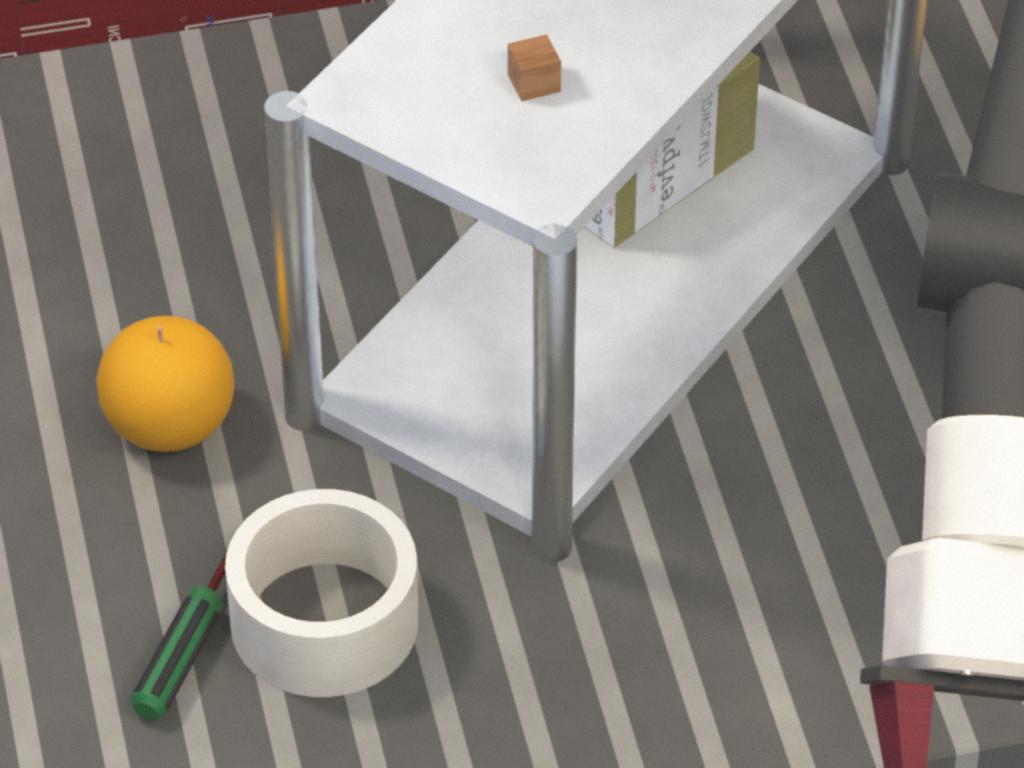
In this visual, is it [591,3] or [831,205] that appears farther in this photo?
[831,205]

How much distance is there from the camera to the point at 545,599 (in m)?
1.943

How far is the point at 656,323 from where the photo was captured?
6.734 feet

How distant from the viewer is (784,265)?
208.1 cm

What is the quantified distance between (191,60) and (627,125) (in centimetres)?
43.8

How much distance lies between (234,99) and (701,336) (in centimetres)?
32.5

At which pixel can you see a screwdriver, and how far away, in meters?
(178, 649), 1.897 meters

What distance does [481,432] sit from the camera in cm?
200.1

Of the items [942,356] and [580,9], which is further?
[942,356]

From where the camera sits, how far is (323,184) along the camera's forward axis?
84.27 inches

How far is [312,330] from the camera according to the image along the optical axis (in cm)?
196.4

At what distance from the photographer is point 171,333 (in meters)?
1.976

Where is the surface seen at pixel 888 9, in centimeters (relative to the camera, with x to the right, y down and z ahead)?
(20.3, -20.2, 206.2)

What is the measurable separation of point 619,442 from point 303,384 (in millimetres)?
167

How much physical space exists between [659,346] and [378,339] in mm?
150

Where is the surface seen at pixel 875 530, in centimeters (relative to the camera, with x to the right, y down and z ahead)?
(18.7, 7.6, 197.3)

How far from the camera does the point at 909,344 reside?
206.0cm

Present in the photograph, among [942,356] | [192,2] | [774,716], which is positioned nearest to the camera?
[774,716]
